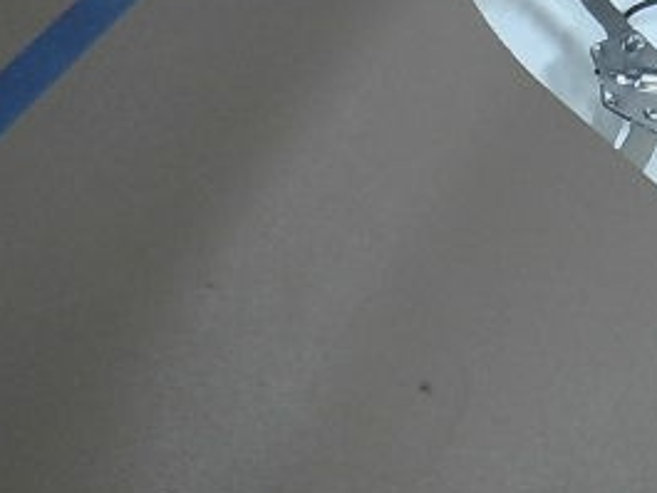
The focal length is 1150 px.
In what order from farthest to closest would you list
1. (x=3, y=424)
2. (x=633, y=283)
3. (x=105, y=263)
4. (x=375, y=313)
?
(x=633, y=283)
(x=375, y=313)
(x=105, y=263)
(x=3, y=424)

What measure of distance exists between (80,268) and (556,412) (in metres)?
0.130

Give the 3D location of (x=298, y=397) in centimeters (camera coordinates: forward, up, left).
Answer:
(27.1, -3.6, 0.7)

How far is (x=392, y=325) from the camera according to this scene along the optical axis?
0.293 m

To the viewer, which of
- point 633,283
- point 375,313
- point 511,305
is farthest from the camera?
point 633,283

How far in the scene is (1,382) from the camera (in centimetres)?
24.3

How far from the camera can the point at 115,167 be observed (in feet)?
0.909

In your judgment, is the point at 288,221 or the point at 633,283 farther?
the point at 633,283

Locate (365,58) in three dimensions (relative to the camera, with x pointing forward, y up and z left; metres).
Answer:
(0.328, 0.053, -0.011)

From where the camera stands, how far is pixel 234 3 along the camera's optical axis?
1.035ft

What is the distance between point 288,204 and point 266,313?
0.032 m

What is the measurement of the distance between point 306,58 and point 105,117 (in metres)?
0.062

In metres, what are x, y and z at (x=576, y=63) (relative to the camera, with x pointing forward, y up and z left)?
(0.534, 0.085, -0.115)

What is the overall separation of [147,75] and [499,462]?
13.0cm

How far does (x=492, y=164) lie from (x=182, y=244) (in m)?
0.102

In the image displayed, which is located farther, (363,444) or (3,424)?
(363,444)

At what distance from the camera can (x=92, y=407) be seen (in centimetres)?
24.9

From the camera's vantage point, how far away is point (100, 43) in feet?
0.954

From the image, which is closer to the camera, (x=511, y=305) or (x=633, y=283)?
(x=511, y=305)

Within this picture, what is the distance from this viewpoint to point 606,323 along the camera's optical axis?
0.327 meters

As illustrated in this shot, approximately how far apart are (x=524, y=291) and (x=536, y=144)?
0.051 m

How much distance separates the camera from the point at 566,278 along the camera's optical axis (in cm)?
32.7

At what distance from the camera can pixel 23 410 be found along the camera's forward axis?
9.54 inches
